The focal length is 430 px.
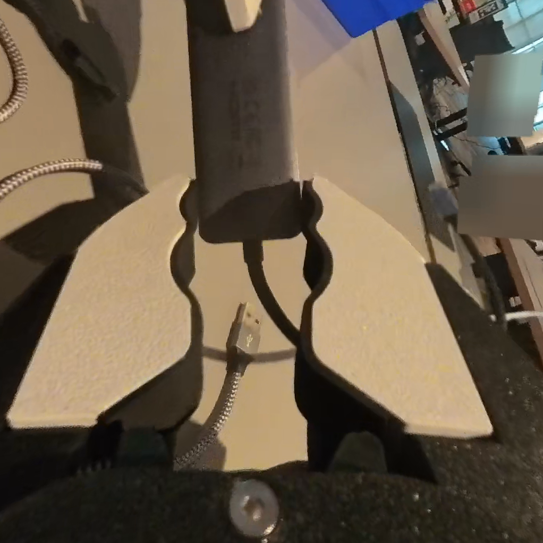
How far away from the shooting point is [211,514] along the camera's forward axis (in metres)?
0.053

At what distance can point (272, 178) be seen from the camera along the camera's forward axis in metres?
0.135

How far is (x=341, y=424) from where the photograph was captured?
0.248 ft

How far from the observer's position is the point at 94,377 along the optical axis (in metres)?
0.069

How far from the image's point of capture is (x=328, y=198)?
0.111 metres

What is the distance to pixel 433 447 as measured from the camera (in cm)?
6.4

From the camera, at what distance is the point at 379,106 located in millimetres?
529

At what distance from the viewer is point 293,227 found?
0.136 m

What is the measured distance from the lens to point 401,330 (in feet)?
0.258
